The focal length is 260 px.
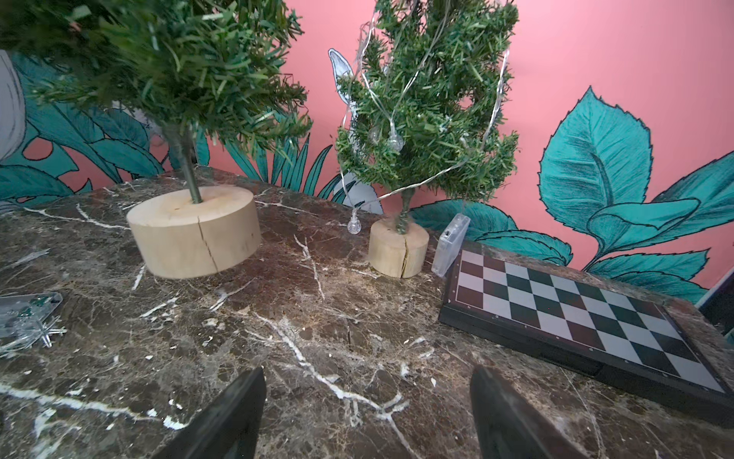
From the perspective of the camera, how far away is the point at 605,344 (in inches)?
11.26

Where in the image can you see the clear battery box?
(451, 246)

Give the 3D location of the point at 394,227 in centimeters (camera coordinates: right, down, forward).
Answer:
(5.1, -1.2, 41.6)

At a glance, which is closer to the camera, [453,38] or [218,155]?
[453,38]

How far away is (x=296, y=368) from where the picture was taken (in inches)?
10.24

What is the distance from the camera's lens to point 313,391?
0.243 meters

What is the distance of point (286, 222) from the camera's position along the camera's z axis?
0.508 m

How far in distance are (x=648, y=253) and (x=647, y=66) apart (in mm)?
277

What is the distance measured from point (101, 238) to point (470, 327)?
0.563 m

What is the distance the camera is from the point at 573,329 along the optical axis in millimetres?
299

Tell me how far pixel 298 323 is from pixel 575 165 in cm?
50.3

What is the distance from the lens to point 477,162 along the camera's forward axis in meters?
0.266

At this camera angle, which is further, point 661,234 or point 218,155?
point 218,155

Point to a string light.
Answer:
[392, 138]

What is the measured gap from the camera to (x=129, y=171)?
65.1 centimetres

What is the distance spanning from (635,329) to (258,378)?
432 mm

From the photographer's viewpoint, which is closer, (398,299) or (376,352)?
(376,352)

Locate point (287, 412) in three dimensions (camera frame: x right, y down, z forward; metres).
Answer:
(-0.067, 0.145, 0.225)

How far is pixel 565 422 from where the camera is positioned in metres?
0.240
